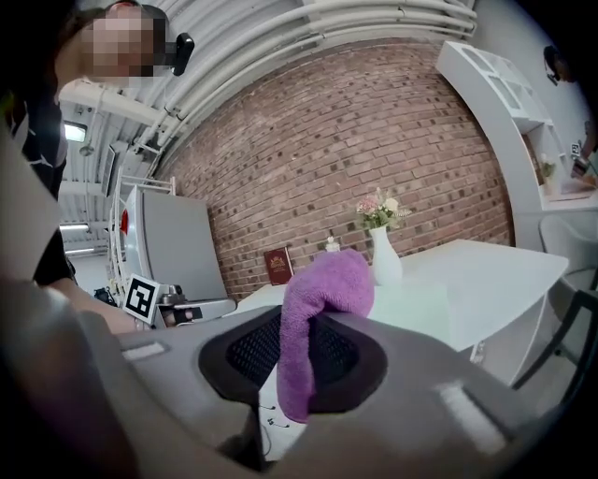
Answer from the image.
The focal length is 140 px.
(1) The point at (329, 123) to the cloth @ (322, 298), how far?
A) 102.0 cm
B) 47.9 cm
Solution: A)
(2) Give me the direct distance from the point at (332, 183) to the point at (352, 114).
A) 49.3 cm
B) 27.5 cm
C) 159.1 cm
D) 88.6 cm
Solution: A)
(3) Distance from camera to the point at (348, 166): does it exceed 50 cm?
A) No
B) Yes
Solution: B)
